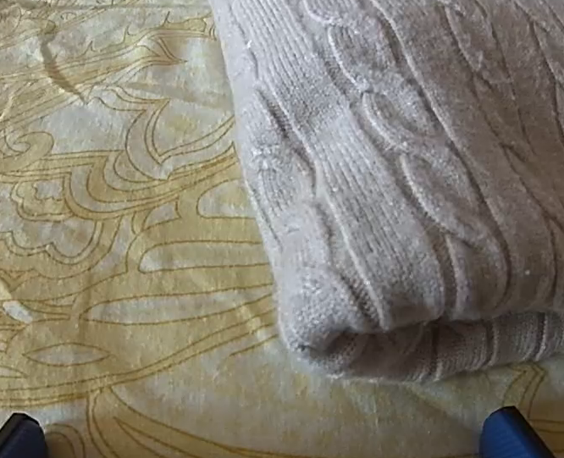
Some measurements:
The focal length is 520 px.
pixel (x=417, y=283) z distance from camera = 8.3 cm.
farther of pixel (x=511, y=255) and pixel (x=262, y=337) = Pixel (x=262, y=337).
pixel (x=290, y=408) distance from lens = 11.1 cm.
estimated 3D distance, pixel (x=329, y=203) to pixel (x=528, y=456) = 6.2 cm.
